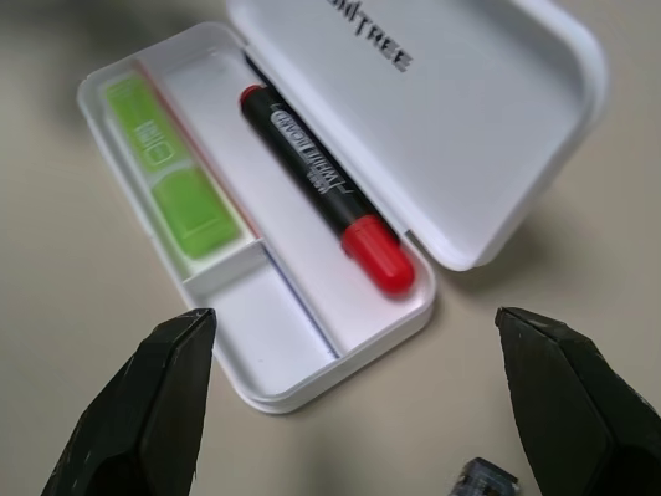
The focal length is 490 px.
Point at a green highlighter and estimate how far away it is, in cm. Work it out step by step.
Pixel: (203, 224)
Edges: (146, 178), (189, 152)
Span in pixels = √((189 - 146)² + (178 - 152)²) = 50 px
Real span ≈ 2.2 cm
Depth = focal length · real span / span in pixels = 490 · 2.2 / 50 = 21.6 cm
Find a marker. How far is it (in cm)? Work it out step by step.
Pixel: (368, 239)
Edges: (312, 201), (347, 175)
Span in pixels = √((347 - 312)² + (201 - 175)²) = 44 px
Real span ≈ 1.8 cm
Depth = focal length · real span / span in pixels = 490 · 1.8 / 44 = 20.0 cm
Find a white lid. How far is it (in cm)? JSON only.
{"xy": [454, 111], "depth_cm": 15.5}
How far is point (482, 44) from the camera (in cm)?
13.9
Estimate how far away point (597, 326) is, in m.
0.187
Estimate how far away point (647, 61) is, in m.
0.239
